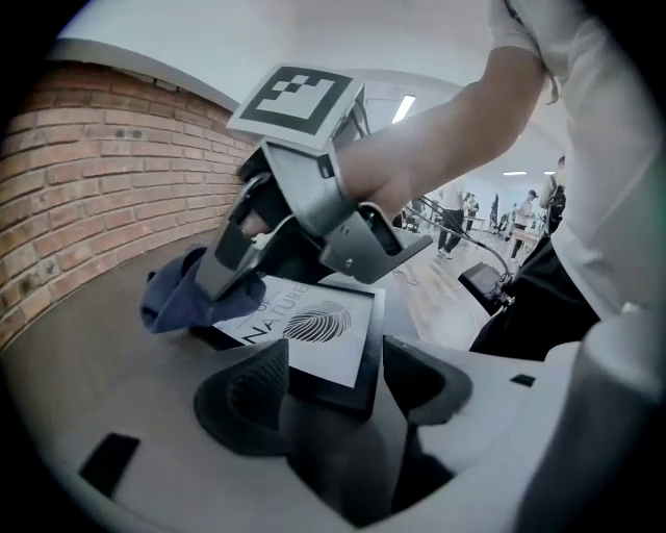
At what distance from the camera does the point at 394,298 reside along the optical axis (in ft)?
0.694

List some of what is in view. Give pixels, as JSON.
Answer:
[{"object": "blue cloth", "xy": [172, 299]}]

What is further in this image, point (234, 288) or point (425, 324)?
point (425, 324)

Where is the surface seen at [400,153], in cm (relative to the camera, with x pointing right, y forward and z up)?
(5.0, 10.4, 8.7)

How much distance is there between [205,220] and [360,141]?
2.837 feet

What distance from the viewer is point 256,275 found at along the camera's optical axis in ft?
0.447

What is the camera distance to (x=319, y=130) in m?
0.079

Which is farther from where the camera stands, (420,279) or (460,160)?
(420,279)

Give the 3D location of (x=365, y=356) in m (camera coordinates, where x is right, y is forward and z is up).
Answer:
(0.026, 0.124, -0.081)

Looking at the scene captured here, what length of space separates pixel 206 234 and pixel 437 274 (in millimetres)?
2561

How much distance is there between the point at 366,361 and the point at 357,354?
10 millimetres

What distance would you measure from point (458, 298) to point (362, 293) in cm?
191.6

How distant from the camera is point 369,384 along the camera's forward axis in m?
0.100

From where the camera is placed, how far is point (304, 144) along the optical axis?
81 mm

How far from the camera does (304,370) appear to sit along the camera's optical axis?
10.9 centimetres

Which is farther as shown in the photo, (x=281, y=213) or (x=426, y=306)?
(x=426, y=306)

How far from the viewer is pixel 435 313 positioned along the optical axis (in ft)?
4.322

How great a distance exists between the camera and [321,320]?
0.165 m
